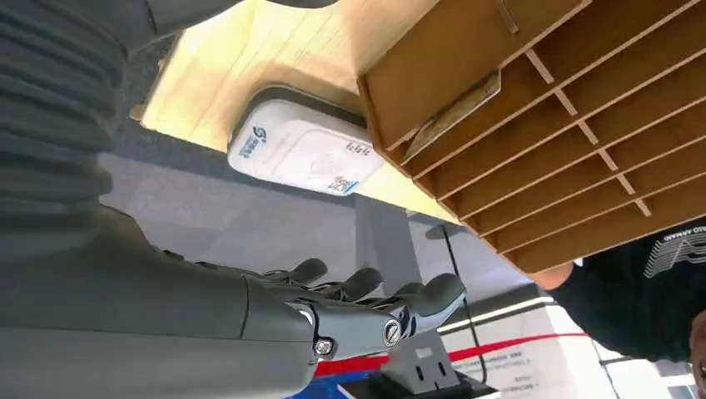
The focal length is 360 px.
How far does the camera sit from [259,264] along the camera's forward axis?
2.50 metres

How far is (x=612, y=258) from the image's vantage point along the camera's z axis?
30.08 inches

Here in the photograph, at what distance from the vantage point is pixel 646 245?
0.73 meters

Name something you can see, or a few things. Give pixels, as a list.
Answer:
- box (533, 125)
- sensor (304, 150)

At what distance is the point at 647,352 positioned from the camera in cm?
75.1

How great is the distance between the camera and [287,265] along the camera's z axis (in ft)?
8.49

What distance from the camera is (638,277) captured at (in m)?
0.74
